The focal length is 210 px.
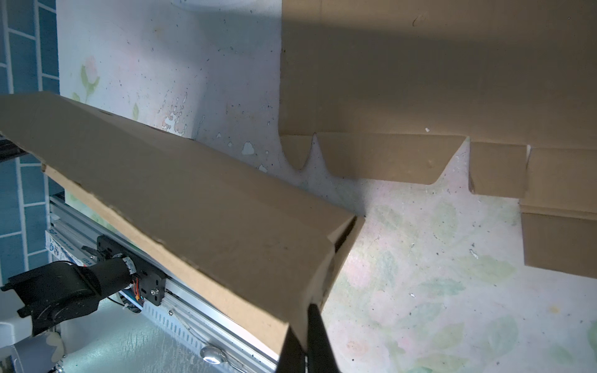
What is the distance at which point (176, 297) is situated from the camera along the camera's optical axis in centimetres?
41.4

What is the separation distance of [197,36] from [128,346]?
640 mm

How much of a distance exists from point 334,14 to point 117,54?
388 mm

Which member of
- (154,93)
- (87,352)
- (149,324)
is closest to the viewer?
(154,93)

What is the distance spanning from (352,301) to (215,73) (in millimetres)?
355

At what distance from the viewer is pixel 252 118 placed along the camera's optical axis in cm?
29.3

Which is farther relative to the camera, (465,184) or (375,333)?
(375,333)

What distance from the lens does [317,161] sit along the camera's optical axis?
0.268 m

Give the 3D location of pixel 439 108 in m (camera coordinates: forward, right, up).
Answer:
(0.213, 0.137, 0.082)

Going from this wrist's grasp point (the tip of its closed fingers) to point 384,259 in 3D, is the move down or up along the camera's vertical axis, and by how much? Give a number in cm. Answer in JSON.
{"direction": "down", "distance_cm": 2.3}

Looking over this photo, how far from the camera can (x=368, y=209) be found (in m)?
0.256

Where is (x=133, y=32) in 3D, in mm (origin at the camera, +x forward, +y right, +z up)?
(349, -281, 252)

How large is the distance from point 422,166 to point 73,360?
101.5 cm

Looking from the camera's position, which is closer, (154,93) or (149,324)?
(154,93)

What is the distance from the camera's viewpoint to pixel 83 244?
1.632 ft

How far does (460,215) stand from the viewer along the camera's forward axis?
8.77 inches

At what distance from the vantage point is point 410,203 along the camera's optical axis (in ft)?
0.782

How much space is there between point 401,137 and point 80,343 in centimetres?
92.6

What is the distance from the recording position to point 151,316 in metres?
0.447

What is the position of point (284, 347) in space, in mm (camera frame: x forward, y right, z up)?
(69, -6, -47)

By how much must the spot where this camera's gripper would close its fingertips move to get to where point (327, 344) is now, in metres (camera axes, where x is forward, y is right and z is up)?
(-0.023, 0.009, 0.003)

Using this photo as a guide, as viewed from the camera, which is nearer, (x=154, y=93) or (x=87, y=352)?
(x=154, y=93)

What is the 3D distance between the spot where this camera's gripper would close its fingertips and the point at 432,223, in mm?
201

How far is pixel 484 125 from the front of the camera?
0.663ft

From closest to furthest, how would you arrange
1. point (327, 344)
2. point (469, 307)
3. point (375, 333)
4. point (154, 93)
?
point (327, 344), point (469, 307), point (375, 333), point (154, 93)

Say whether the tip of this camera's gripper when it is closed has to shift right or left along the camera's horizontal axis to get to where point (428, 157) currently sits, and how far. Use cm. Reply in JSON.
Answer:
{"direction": "right", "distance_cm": 13.1}

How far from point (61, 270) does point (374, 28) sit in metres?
0.570
